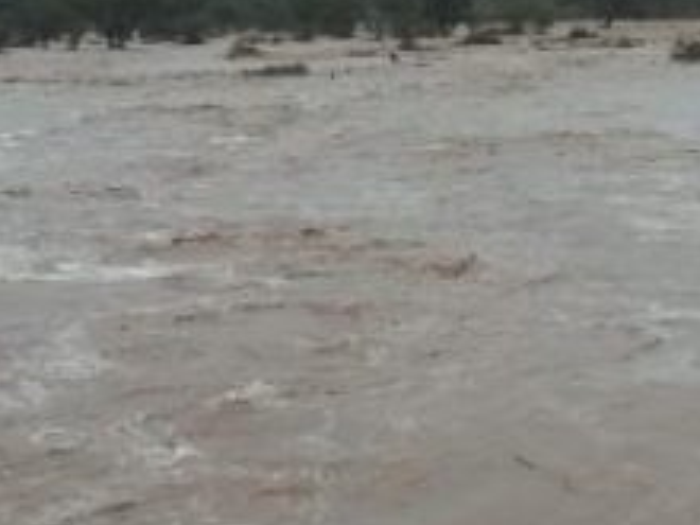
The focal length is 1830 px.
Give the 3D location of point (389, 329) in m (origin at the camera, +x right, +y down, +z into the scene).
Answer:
(0.27, 0.45, 12.24)

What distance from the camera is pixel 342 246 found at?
16.1 m

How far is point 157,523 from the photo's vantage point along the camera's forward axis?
8.02 m

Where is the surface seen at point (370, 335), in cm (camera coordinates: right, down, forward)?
(14, 48, 1203)

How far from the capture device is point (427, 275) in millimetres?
14476

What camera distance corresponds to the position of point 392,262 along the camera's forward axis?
15.2 m

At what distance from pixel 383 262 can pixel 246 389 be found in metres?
4.77

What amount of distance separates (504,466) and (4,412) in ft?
9.75

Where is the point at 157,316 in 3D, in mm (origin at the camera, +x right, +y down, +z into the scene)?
(-1327, 375, 12824)

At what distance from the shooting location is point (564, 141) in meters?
26.5

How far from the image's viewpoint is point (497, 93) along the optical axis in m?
36.8

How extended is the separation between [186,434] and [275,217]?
8.70m

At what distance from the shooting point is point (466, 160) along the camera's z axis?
23841 mm

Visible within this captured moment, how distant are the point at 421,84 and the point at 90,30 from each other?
30549mm

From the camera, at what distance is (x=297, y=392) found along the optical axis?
1044 centimetres

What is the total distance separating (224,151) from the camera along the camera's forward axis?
25.3 m

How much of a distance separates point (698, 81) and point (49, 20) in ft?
98.1
